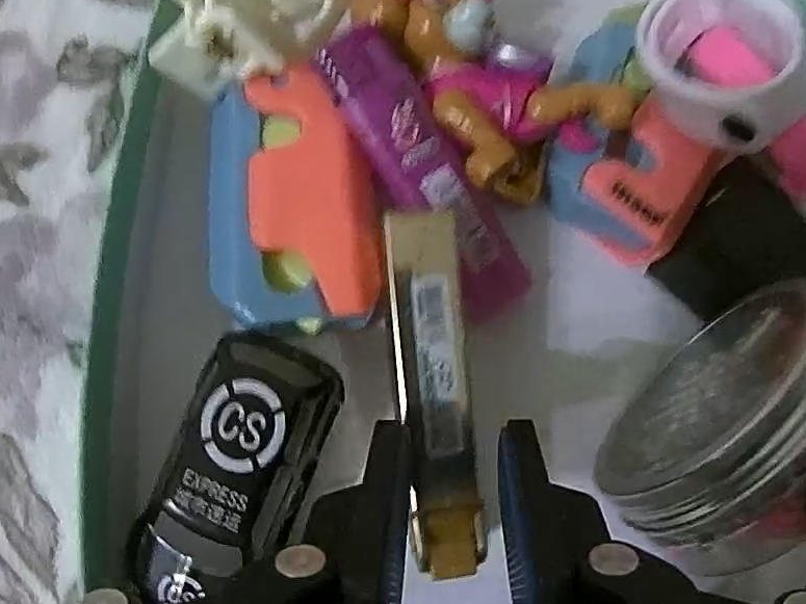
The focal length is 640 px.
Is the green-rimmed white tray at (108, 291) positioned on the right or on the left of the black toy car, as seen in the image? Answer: left
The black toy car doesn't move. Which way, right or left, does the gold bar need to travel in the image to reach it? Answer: left
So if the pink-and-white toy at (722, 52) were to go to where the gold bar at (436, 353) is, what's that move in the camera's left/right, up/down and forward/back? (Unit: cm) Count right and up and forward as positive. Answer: -8.4, -8.2, -3.7
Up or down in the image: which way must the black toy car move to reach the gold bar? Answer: up
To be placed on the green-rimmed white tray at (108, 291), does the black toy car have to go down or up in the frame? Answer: up
